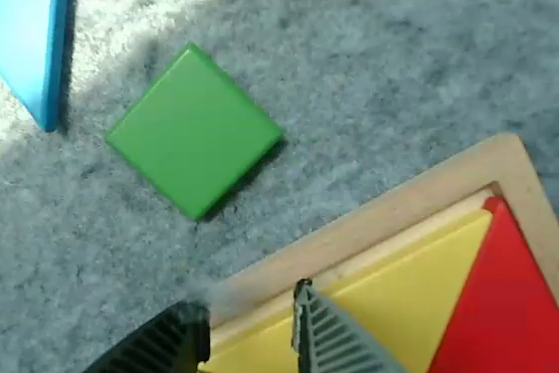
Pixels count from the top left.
Prompt: Sorting the green square and the yellow triangle located at column 403, row 297 by pixel x in ascending order, which comes first, the green square or the yellow triangle located at column 403, row 297? Return JSON.
Response: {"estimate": "the green square"}

Prompt: If the yellow triangle located at column 403, row 297 were pushed straight away from the blue triangle located at column 17, row 30, which way would it move from the camera's view, right or left? Return JSON.
Response: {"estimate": "right"}

Prompt: Treated as a south-up map, would the blue triangle located at column 17, row 30 lie to the north of the green square? Return JSON.
Response: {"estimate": "no"}

Prompt: Which direction, right or left in the image, do you nudge the blue triangle located at column 17, row 30 to move it nearer the green square? Return JSON.
Response: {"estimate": "right"}

Prompt: If you slide a sheet of paper down over the printed photo from its top edge, which of the blue triangle located at column 17, row 30 or the yellow triangle located at column 403, row 297 gets hidden first? Return JSON.
Response: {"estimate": "the blue triangle"}

